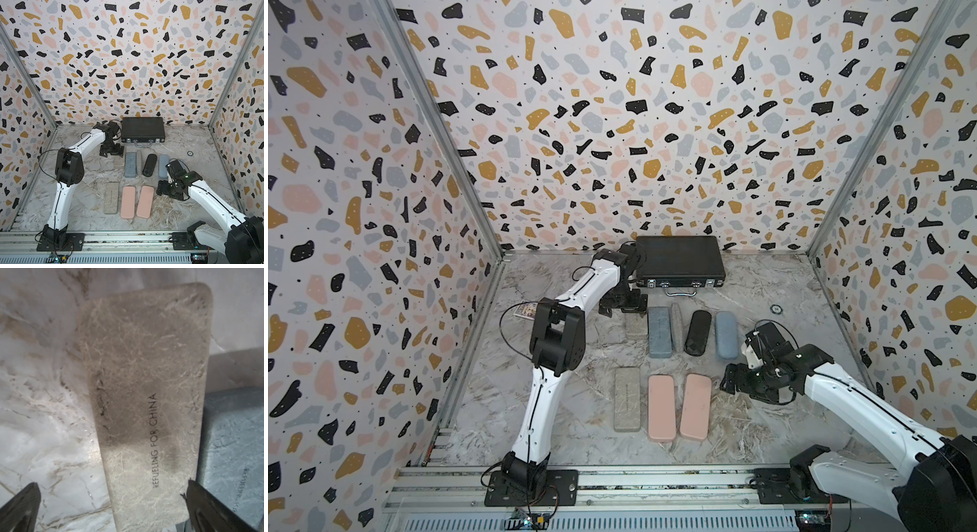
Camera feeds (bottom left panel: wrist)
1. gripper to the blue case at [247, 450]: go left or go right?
right
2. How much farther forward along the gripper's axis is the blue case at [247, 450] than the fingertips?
1.2 centimeters
